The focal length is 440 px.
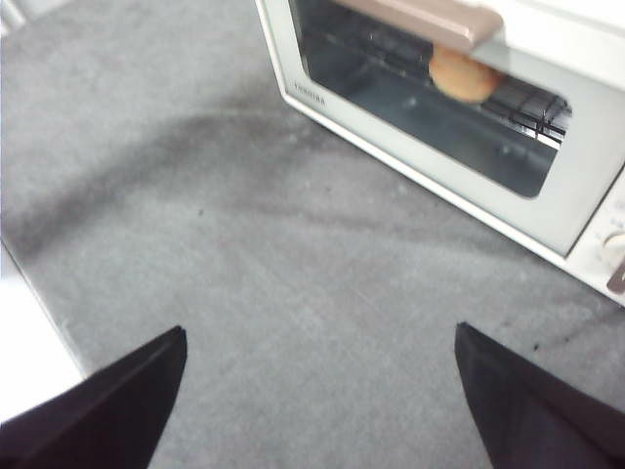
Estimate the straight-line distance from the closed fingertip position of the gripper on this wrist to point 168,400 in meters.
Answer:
0.043

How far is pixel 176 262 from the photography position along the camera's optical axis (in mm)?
393

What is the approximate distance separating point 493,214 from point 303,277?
0.158 metres

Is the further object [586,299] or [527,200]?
[586,299]

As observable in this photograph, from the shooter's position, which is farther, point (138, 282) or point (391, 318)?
point (138, 282)

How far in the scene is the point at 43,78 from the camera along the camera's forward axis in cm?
57.5

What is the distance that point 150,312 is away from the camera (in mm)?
369

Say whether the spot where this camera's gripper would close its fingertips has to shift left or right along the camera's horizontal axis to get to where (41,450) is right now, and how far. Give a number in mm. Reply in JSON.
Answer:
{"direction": "left", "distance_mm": 44}

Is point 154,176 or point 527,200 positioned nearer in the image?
point 527,200

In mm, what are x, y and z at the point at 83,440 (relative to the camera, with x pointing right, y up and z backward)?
(-42, -37, -78)

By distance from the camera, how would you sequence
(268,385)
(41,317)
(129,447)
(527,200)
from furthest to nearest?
(41,317), (268,385), (527,200), (129,447)

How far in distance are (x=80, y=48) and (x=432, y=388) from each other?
615mm

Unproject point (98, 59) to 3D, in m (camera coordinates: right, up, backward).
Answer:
(-0.292, 0.229, -0.582)

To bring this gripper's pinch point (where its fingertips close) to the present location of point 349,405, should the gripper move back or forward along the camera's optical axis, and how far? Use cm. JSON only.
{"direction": "forward", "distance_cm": 18.5}

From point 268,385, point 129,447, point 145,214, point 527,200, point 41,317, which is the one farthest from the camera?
point 145,214

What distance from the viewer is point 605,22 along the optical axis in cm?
18.5

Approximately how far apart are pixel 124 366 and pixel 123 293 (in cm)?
31.4

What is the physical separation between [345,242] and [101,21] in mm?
520

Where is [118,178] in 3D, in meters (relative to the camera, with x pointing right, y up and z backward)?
(-0.209, 0.057, -0.458)

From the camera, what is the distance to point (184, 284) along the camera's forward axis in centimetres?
37.9

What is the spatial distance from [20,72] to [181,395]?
520 mm

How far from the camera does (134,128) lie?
497 millimetres

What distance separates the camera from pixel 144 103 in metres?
0.519

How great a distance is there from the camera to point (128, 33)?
605 millimetres

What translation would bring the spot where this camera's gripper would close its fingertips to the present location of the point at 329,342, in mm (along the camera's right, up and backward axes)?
(6, -54, -211)

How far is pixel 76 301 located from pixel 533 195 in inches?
14.68

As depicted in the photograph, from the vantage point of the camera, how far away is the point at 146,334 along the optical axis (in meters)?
0.358
